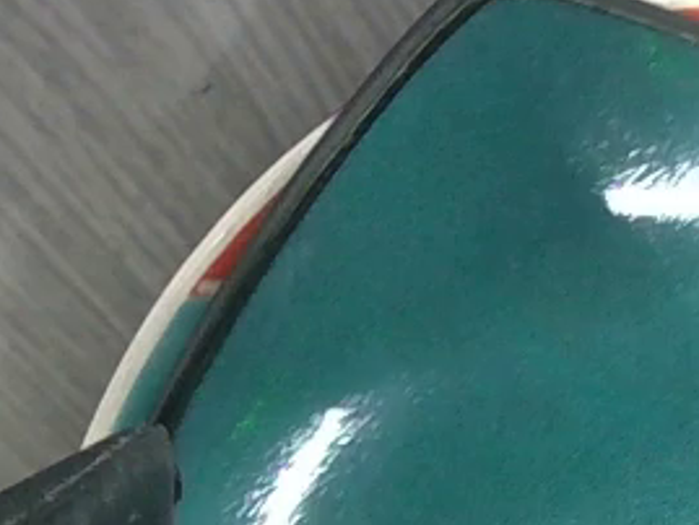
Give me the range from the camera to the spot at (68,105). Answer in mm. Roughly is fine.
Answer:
190
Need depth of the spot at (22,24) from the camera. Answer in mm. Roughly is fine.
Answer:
186
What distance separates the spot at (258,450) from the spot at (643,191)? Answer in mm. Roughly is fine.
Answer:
65
